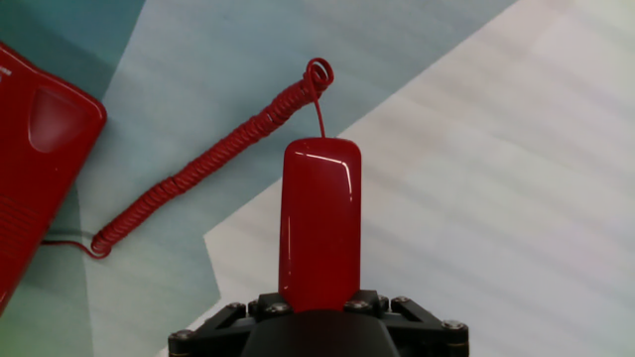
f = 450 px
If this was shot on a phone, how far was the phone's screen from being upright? ~77°
